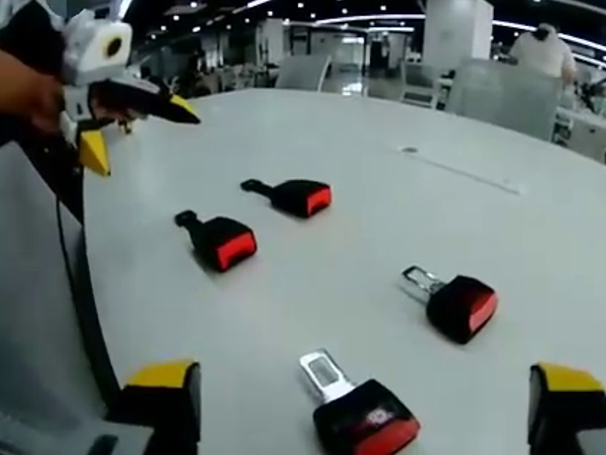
Pixel x=320, y=452 and pixel x=307, y=362: which is further from the camera?
Answer:
Pixel x=307, y=362.
Can you tell how far pixel x=310, y=326 is from the camera?
Answer:
About 0.232 m.
I need the actual distance from pixel x=389, y=169 to pixel x=307, y=362, not the on-screen one.
Answer:
About 0.395 m.
How far does the camera sit from pixel x=602, y=346?
Answer:
About 0.157 m.
What is the distance between the camera and pixel x=461, y=258?
Answer:
About 0.288 m.
what is distance of pixel x=389, y=169 to the camera
Answer:
About 0.506 m.
Estimate the true distance between pixel x=602, y=346 and pixel x=320, y=452.
Answer:
About 0.263 m.
Range to pixel x=202, y=297?
Answer:
About 0.266 m.
